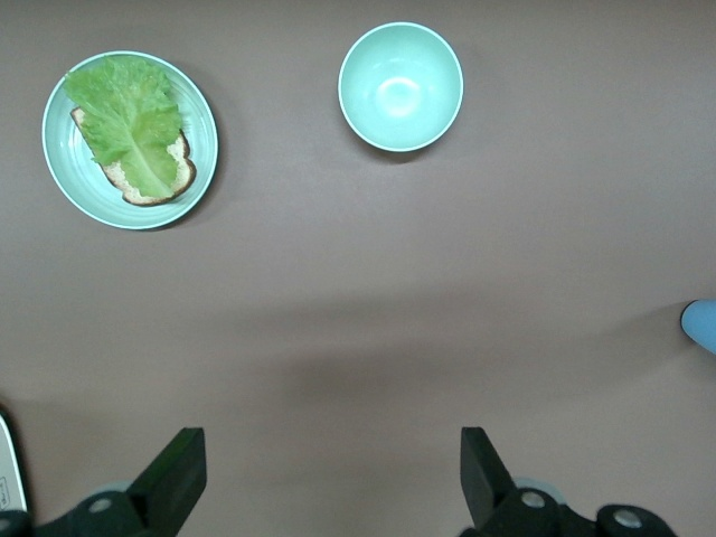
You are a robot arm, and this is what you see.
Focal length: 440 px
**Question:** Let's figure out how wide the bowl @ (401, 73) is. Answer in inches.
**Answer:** about 5 inches

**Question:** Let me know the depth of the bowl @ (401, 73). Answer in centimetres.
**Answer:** about 50 centimetres

